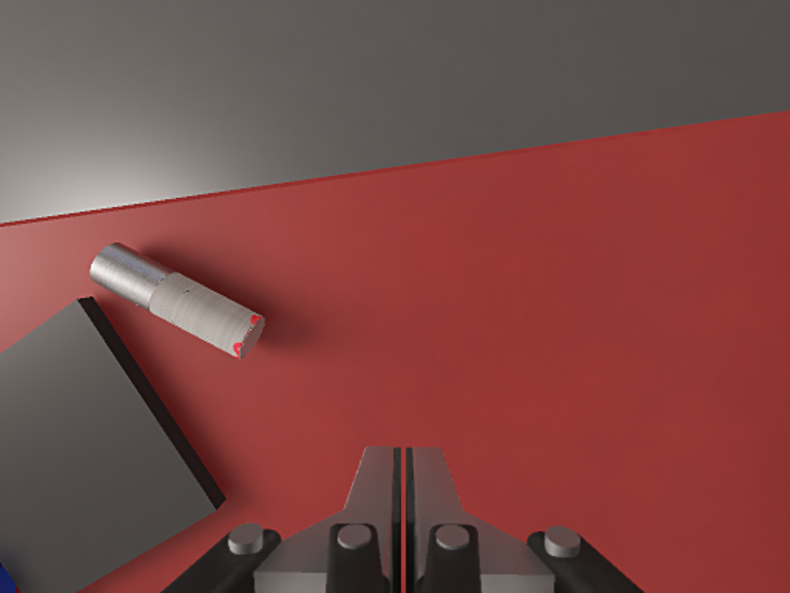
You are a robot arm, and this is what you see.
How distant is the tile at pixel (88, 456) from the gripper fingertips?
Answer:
16.6 centimeters
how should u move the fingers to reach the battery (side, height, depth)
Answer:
left 8.4 centimeters, up 2.7 centimeters, forward 8.2 centimeters
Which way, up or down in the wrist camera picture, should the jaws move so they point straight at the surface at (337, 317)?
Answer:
up
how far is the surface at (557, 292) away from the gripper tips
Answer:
10.8 centimeters
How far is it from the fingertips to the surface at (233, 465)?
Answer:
12.8 centimeters
